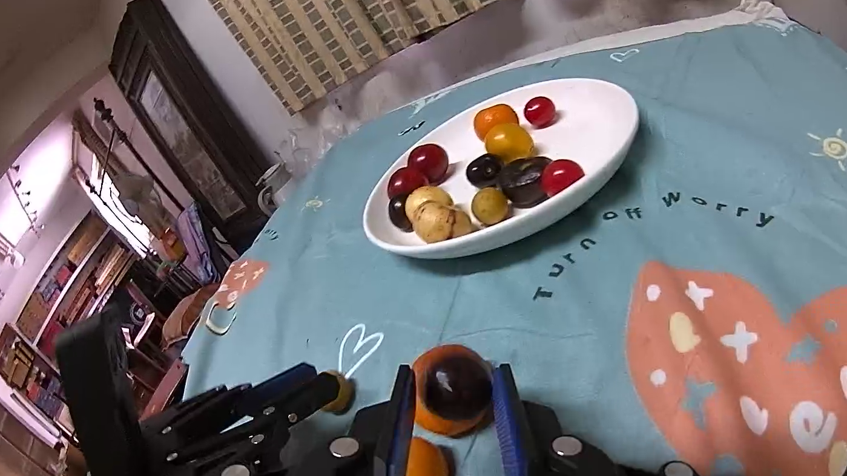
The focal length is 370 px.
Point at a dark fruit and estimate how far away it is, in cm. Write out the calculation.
Pixel: (484, 170)
Edge pixels: (475, 186), (491, 153)
Size in the image = sqrt((491 - 475)^2 + (186 - 153)^2) = 37 px
Real size ≈ 3.1 cm
Depth = focal length * real size / size in the image = 370 * 3.1 / 37 = 31.0 cm
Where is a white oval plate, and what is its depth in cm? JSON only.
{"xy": [594, 129], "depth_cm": 29.0}
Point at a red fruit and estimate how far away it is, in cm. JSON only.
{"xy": [560, 175], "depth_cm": 21.9}
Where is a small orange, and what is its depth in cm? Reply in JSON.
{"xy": [497, 115], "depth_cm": 33.2}
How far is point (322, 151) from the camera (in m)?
1.207
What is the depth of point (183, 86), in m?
1.100
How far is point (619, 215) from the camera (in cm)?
21.7
